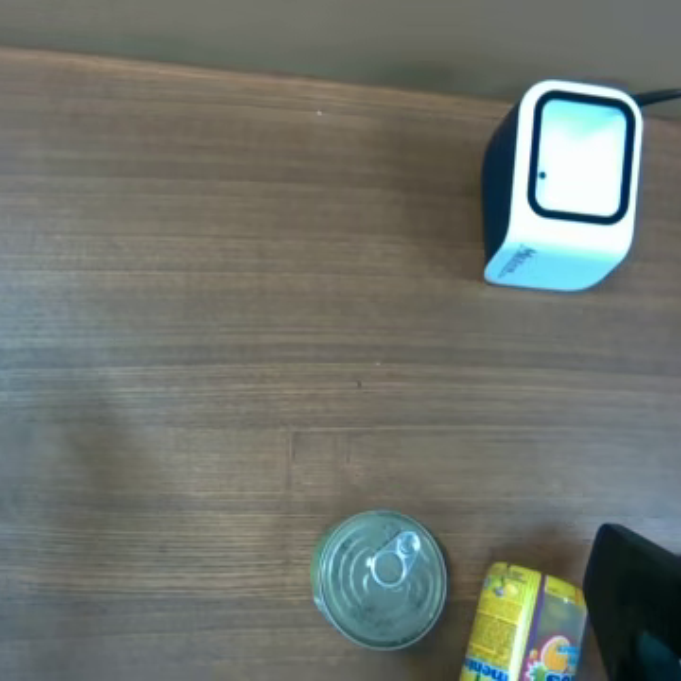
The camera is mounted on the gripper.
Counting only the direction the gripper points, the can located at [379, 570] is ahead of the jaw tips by 0.19 m.
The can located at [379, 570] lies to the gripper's right.
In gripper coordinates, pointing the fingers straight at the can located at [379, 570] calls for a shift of 0.06 m to the right and 0.20 m down.
